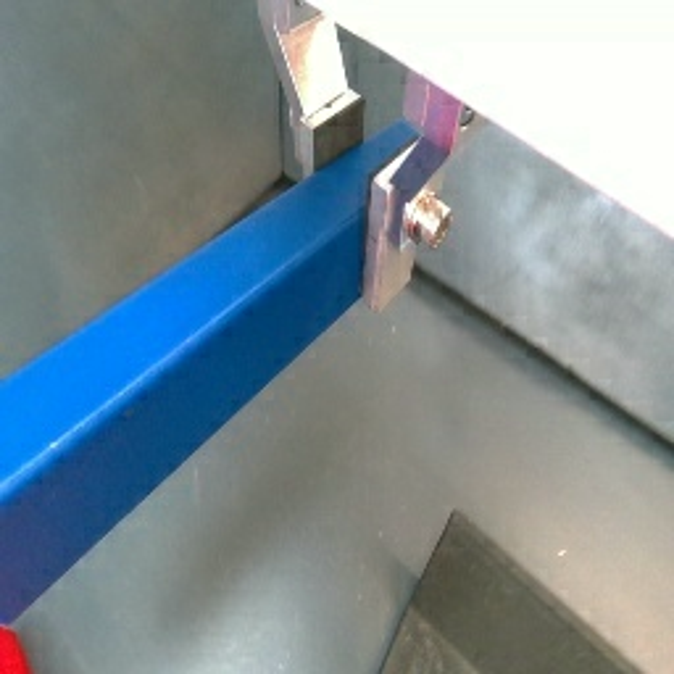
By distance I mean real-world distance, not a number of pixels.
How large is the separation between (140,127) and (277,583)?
0.222m

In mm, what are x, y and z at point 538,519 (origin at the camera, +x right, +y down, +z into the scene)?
(112, 73, 219)

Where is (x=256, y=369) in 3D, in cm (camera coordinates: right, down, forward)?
(-2.0, 0.6, 11.7)

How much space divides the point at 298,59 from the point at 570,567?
21.8 centimetres

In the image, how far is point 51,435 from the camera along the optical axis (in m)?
0.083

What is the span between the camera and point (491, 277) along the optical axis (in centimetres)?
27.3

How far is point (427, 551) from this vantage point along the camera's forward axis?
0.209m

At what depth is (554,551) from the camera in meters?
0.212

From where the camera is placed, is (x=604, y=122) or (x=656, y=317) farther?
(x=656, y=317)

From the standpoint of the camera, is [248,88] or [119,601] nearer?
[119,601]

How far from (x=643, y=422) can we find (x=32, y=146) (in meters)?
0.370

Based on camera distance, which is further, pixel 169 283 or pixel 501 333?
pixel 501 333

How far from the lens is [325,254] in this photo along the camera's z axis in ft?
0.394

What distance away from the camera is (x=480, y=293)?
27.5 cm

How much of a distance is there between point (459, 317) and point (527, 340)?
45 mm

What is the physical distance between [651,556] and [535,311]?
116mm

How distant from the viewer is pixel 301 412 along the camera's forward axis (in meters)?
0.243

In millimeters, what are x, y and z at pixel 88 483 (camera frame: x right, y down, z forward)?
(-53, 24, 89)

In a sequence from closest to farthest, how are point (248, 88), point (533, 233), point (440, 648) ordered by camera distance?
point (440, 648)
point (533, 233)
point (248, 88)

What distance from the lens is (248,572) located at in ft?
0.655

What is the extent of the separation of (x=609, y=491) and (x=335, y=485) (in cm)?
15.4

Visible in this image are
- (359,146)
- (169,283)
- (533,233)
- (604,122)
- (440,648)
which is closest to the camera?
(604,122)

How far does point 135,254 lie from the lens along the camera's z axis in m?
0.260
